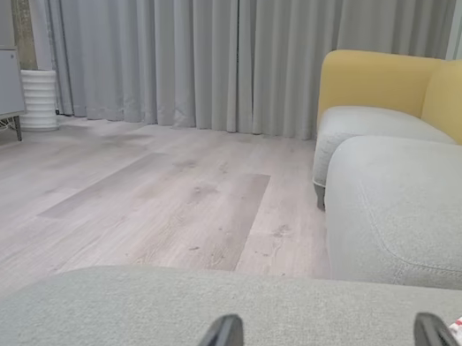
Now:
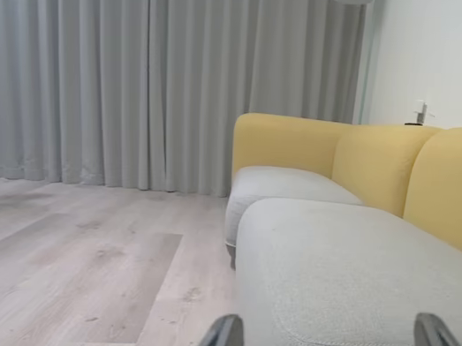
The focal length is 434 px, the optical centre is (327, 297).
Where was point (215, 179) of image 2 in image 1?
[300, 122]
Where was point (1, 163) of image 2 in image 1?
[103, 105]
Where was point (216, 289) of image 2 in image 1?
[304, 227]
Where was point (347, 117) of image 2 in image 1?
[440, 54]
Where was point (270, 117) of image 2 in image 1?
[359, 54]
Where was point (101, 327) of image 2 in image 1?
[202, 256]
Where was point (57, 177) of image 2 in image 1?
[153, 119]
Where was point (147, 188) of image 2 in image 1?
[235, 130]
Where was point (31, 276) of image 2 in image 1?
[138, 208]
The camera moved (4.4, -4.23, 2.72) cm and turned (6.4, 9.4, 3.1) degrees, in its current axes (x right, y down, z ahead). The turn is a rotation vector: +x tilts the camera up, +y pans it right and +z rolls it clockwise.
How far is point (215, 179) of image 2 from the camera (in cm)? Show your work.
In image 1: (300, 122)
Lens distortion: small
With the camera's turn undone = (300, 122) rotated by (-6.4, -9.4, -3.1) degrees = (221, 176)
Parallax in x = 221 − 215 = 6 px, too small to triangulate
Depth ≈ 344.4 cm
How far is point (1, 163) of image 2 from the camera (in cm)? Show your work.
In image 1: (103, 105)
Lens distortion: too large to triangulate
Depth ≈ 304.9 cm
